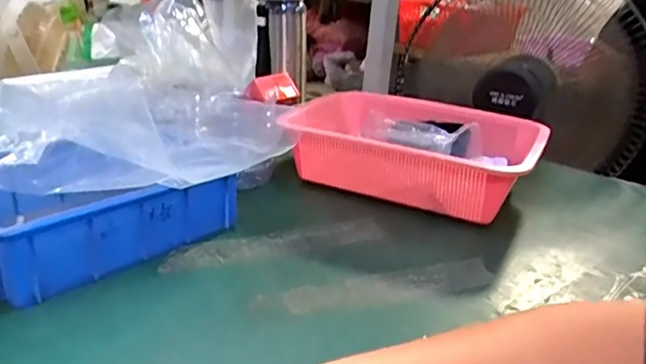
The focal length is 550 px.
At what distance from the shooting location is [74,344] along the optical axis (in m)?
0.392

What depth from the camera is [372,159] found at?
61.3 cm

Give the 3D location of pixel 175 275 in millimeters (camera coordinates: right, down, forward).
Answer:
(-128, 81, 481)

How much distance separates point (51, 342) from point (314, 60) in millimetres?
1866

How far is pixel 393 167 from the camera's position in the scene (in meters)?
0.604

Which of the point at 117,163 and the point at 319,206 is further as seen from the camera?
the point at 319,206

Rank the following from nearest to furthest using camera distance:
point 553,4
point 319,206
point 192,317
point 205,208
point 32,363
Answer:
point 32,363
point 192,317
point 205,208
point 319,206
point 553,4

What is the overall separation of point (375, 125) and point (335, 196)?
175 millimetres

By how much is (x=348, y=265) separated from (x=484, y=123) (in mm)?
324

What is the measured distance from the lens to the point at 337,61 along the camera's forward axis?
198.6 cm

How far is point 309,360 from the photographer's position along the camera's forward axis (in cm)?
40.3

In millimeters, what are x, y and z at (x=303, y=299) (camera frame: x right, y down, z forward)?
(-17, 98, 461)

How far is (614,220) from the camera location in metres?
0.645

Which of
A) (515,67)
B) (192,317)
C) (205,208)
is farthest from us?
(515,67)

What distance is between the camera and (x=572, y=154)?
100.3 cm

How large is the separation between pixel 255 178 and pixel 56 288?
29.1 cm

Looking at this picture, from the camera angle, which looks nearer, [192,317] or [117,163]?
[192,317]

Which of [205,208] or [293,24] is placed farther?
[293,24]

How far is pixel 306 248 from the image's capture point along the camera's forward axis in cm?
54.1

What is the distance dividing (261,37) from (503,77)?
35.2 centimetres

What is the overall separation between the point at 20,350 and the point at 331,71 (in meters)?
1.742

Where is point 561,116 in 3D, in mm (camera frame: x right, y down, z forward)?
(382, -105, 889)

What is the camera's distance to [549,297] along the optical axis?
480 millimetres
